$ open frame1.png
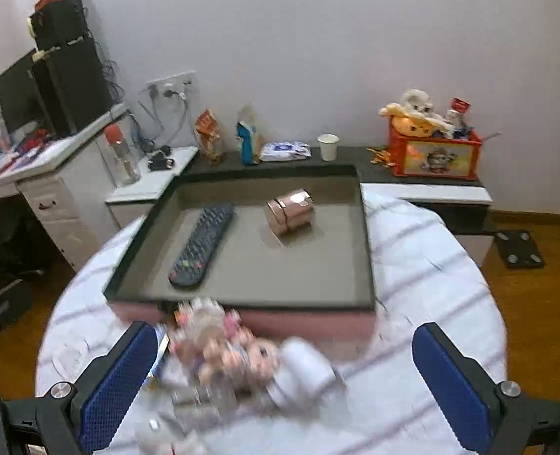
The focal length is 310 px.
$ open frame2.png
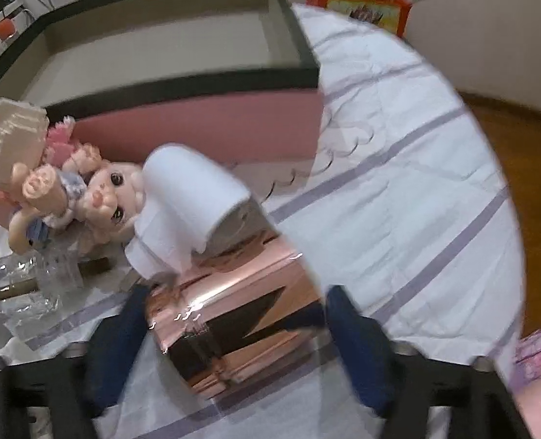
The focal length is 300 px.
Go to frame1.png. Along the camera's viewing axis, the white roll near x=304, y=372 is 216 millimetres out.
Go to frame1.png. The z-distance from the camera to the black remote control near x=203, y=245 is 384 millimetres.
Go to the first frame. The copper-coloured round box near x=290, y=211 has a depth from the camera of 370 millimetres.
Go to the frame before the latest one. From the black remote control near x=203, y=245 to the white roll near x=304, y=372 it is 223 millimetres.
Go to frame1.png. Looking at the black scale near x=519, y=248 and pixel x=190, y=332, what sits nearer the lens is pixel x=190, y=332.
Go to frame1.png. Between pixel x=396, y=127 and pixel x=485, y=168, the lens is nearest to pixel x=396, y=127.
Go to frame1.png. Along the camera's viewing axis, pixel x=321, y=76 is 1071 millimetres out.
